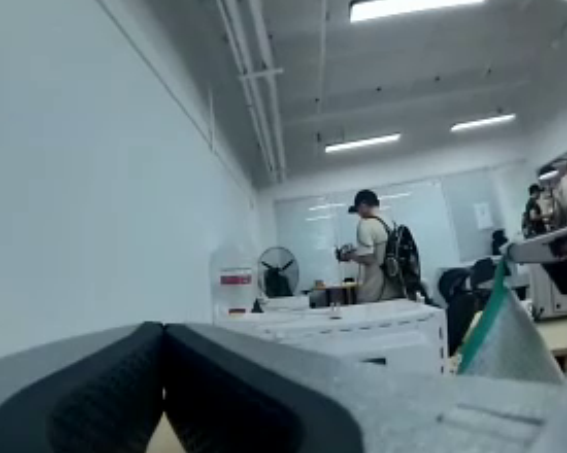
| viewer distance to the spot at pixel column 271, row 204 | 5.443 m |
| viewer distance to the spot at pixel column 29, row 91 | 0.501 m |
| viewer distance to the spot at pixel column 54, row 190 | 0.597 m |
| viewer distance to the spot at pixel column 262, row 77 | 2.732 m |
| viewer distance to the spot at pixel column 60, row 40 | 0.608 m |
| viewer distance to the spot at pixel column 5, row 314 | 0.432 m |
